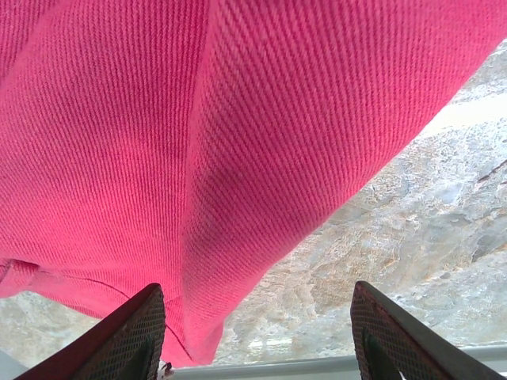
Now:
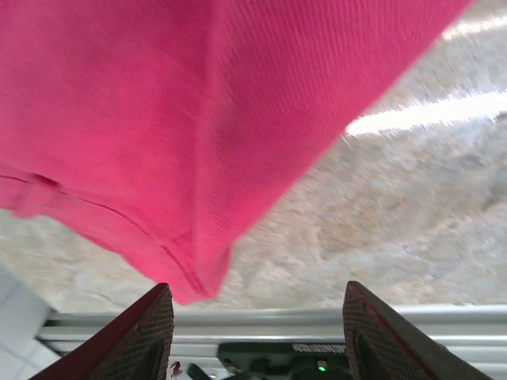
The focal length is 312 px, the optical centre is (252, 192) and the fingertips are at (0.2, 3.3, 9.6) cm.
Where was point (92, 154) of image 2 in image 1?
[72, 236]
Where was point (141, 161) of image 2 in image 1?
[125, 237]
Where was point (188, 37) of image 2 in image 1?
[166, 128]
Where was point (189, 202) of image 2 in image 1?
[177, 269]
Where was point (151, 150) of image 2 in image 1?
[135, 226]
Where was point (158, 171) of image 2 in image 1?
[143, 244]
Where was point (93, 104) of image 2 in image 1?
[73, 193]
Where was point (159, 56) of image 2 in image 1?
[137, 145]
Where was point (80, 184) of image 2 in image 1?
[62, 263]
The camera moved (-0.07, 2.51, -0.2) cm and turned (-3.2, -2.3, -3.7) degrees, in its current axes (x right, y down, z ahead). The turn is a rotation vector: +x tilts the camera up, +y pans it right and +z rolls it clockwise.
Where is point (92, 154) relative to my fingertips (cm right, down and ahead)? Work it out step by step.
Match in image 1: (72, 236)
Lens distortion: small
Without the rotation = (72, 236) rotated by (3.2, 2.3, 3.7) degrees = (87, 207)
Parallax in y = 207 - 154 = 53 px
Pixels from centre = 207 - 192 = 15 px
Depth = (focal length * move down - pixels from centre * move ahead) / parallax = (312 * 2.51 - 15 * (-0.2)) / 53 = (783.12 - (-3)) / 53 = 786.12 / 53 = 14.8 cm
Right of the camera = (x - centre x) * depth / focal length = (92 - 252) * 14.8 / 312 = -7.6 cm
Down from the camera = (y - centre y) * depth / focal length = (154 - 192) * 14.8 / 312 = -1.8 cm
Offset = (right, down, depth) - fingertips = (-7.6, -1.8, 14.8) - (0.2, 3.3, 9.6) = (-7.8, -5.1, 5.2) cm
Between the fingers? no
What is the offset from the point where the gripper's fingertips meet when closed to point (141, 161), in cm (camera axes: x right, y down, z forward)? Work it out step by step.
Match in image 1: (125, 237)
Lens distortion: small
Without the rotation = (125, 237) rotated by (3.2, 2.3, 3.7) degrees = (138, 211)
Parallax in y = 211 - 161 = 50 px
Pixels from centre = 211 - 192 = 19 px
Depth = (focal length * move down - pixels from centre * move ahead) / parallax = (312 * 2.51 - 19 * (-0.2)) / 50 = (783.12 - (-3.8)) / 50 = 786.92 / 50 = 15.7 cm
Right of the camera = (x - centre x) * depth / focal length = (141 - 252) * 15.7 / 312 = -5.6 cm
Down from the camera = (y - centre y) * depth / focal length = (161 - 192) * 15.7 / 312 = -1.6 cm
Offset = (right, down, depth) - fingertips = (-5.6, -1.6, 15.7) - (0.2, 3.3, 9.6) = (-5.8, -4.9, 6.1) cm
Between the fingers? no
